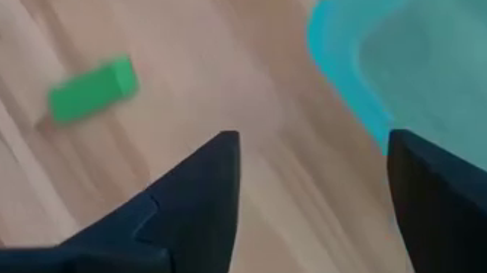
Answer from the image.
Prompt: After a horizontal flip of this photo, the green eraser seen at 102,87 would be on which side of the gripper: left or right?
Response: Right

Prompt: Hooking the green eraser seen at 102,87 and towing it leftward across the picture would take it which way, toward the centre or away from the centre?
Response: Away from the centre

